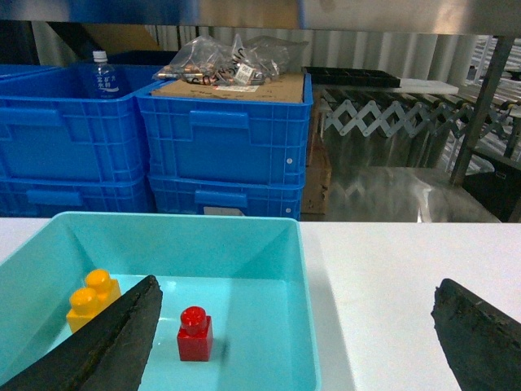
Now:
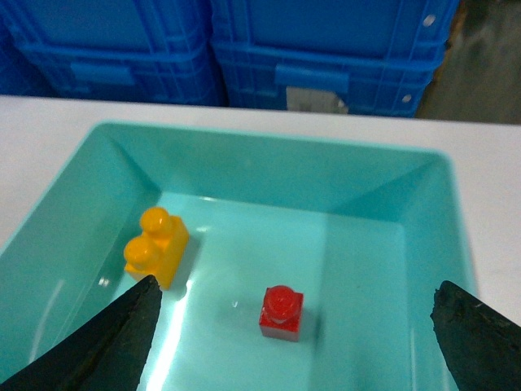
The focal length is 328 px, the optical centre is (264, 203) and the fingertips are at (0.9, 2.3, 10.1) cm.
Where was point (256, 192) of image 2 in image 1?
[175, 265]
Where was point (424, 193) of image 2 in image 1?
[289, 252]
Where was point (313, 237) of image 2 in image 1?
[221, 292]
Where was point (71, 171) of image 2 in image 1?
[27, 250]
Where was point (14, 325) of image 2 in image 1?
out of view
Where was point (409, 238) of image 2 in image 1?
[289, 287]
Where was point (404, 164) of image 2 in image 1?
[272, 230]
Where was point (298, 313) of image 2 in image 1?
[206, 326]
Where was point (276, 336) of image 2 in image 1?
[191, 358]
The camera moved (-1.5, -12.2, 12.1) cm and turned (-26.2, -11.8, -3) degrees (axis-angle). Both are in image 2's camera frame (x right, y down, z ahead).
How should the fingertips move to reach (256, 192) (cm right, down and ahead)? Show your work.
Match in image 1: (175, 265)
Lens distortion: small
Corrected for the turn = (175, 265) rotated by (26.2, 11.8, 3) degrees = (245, 109)
Shift in y = 109 - 192 = -83 px
Pixels from centre = 109 - 203 = -94 px
Depth = (focal length × move down - pixels from centre × move ahead) / shift = (328 × (-12.2) - (-94) × 12.1) / (-83) = (-4001.6 - (-1137.4)) / (-83) = -2864.2 / (-83) = 34.5 cm
Right of the camera = (x - centre x) × depth / focal length = (256 - 264) × 34.5 / 328 = -0.8 cm
Down from the camera = (y - centre y) × depth / focal length = (192 - 203) × 34.5 / 328 = -1.2 cm
From the fingertips = (right, down, depth) - fingertips = (-0.8, -1.2, 34.5) - (0.9, 2.3, 10.1) = (-1.7, -3.5, 24.4) cm
Would closing now pinch that exact spot? no
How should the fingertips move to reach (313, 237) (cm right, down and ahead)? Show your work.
Match in image 1: (221, 292)
Lens distortion: small
Corrected for the turn = (221, 292) rotated by (26.2, 11.8, 3) degrees = (290, 138)
Shift in y = 138 - 237 = -99 px
Pixels from centre = 138 - 203 = -65 px
Depth = (focal length × move down - pixels from centre × move ahead) / shift = (328 × (-12.2) - (-65) × 12.1) / (-99) = (-4001.6 - (-786.5)) / (-99) = -3215.1 / (-99) = 32.5 cm
Right of the camera = (x - centre x) × depth / focal length = (313 - 264) × 32.5 / 328 = 4.9 cm
Down from the camera = (y - centre y) × depth / focal length = (237 - 203) × 32.5 / 328 = 3.4 cm
From the fingertips = (right, down, depth) - fingertips = (4.9, 3.4, 32.5) - (0.9, 2.3, 10.1) = (4.0, 1.1, 22.4) cm
Would closing now pinch that exact spot? no
